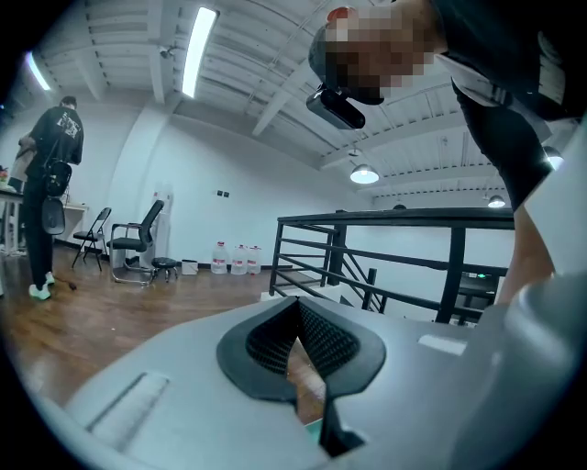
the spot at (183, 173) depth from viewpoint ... 173.4 centimeters
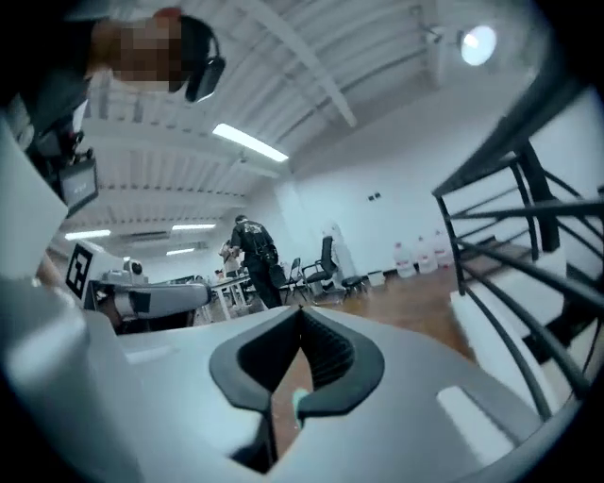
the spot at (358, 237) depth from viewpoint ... 239.1 centimeters
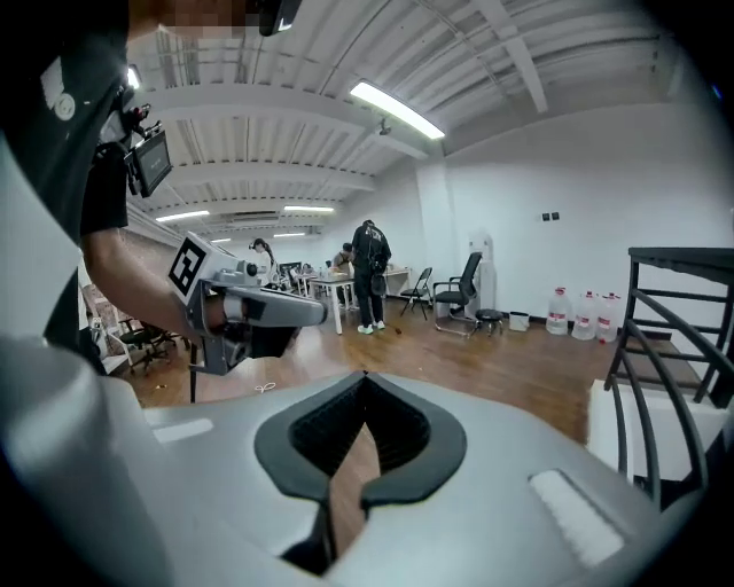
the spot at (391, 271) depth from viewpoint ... 323.8 centimeters
